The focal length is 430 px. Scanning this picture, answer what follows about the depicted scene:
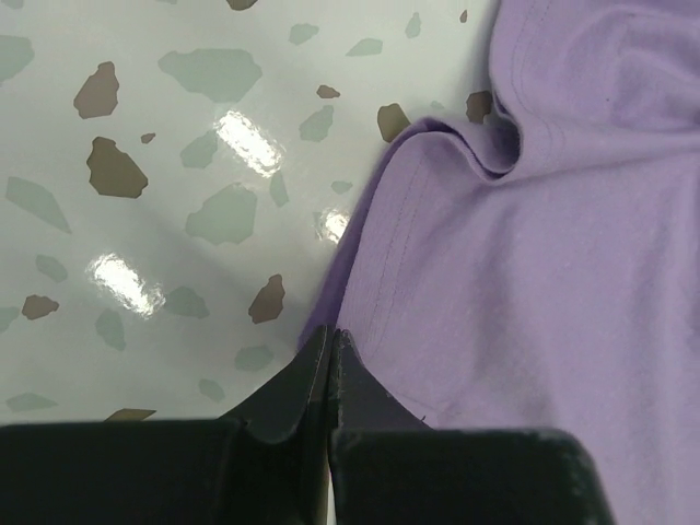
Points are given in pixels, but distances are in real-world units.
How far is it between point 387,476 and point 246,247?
0.142 meters

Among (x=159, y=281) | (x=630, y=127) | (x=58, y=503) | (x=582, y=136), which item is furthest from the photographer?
(x=630, y=127)

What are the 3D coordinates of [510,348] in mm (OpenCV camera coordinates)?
(70, 37, 193)

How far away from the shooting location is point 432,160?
6.94 inches

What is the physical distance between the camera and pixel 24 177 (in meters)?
0.142

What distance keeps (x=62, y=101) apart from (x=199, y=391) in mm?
114

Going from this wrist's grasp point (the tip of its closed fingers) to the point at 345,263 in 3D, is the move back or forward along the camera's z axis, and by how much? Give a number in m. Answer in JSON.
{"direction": "forward", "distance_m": 0.025}

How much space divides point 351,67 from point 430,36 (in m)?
0.036

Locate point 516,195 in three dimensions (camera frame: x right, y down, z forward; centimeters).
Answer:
(7.1, -3.1, 18.8)

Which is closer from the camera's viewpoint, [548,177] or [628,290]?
[548,177]

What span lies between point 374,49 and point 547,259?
12.0cm

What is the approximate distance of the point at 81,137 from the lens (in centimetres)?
14.5

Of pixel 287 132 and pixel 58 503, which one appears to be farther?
pixel 287 132

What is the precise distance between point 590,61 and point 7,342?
26.0 centimetres

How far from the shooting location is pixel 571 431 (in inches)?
8.32

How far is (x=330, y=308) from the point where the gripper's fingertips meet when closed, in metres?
0.026

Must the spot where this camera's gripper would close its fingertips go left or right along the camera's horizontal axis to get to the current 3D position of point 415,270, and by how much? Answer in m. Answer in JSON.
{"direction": "right", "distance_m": 0.033}

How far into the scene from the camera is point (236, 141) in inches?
6.24

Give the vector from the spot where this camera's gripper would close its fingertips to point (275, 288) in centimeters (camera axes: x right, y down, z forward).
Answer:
(-2.4, -1.6, 2.0)

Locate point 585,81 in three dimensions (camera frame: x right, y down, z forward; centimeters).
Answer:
(10.3, -8.3, 19.0)

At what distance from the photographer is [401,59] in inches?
6.71

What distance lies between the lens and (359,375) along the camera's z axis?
0.324ft

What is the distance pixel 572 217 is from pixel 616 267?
0.038 m

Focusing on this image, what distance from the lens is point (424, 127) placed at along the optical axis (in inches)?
6.81

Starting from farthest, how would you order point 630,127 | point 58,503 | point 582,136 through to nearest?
1. point 630,127
2. point 582,136
3. point 58,503

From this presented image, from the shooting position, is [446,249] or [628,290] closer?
[446,249]

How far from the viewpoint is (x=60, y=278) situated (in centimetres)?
14.9
